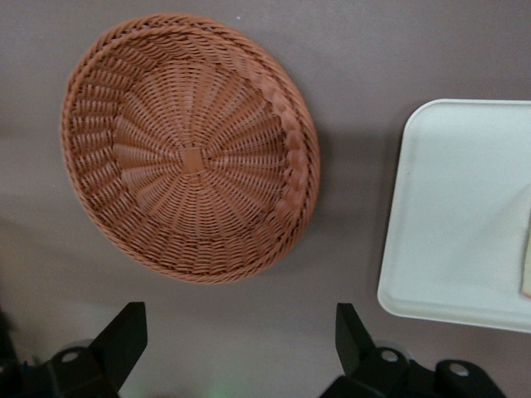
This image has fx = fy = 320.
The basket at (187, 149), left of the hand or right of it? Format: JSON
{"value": "left"}
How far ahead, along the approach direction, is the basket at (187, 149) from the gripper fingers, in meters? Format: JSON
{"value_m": 0.230}
